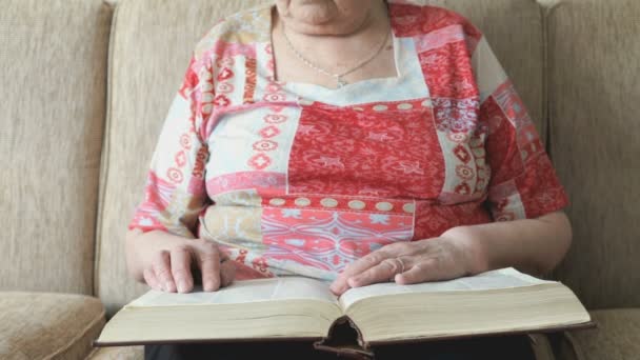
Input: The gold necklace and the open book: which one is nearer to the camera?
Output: open book
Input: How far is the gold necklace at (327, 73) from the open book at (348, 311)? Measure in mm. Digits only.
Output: 424
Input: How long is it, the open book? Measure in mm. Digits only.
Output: 448
